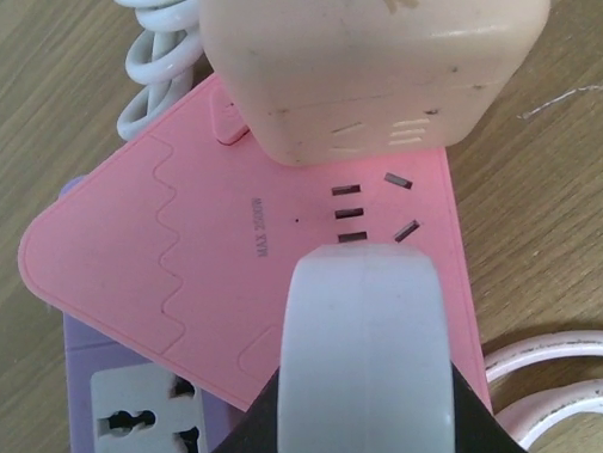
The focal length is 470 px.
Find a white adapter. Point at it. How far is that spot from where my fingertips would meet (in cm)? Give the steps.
Where the fingertips would meet: pixel (368, 371), depth ≈ 9.5 cm
White adapter: pixel (147, 408), depth ≈ 14.5 cm
Ahead = object depth - fingertip depth = 14.5 - 9.5 = 5.0 cm
Right of the fingertips ≈ -6.9 cm
Down from the fingertips ≈ 3.0 cm
Distance = √(ahead² + right² + down²) = √(5.0² + (-6.9)² + 3.0²) = 9.0 cm
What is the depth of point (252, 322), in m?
0.117
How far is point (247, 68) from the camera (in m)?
0.071
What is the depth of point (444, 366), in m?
0.065
